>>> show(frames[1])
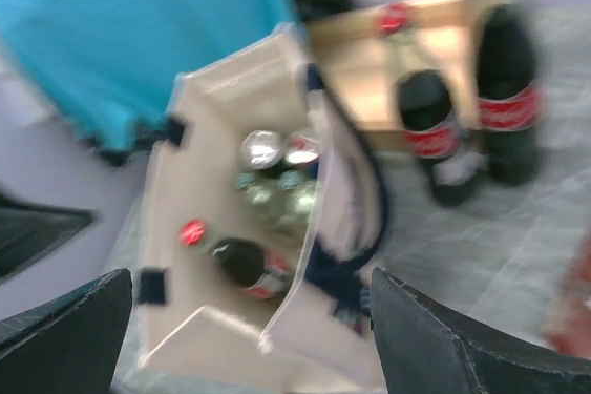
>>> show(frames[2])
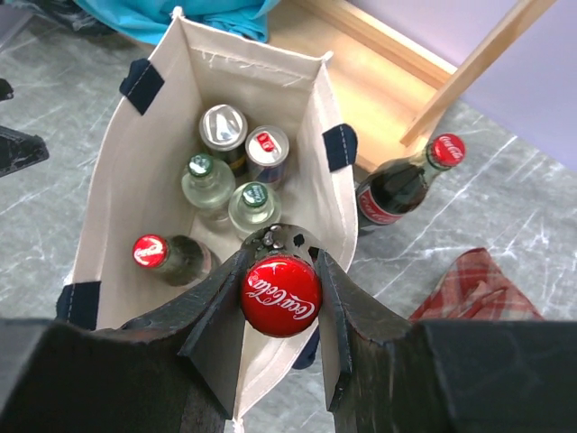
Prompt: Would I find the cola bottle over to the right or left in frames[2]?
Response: Right

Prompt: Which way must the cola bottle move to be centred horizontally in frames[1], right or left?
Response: Left

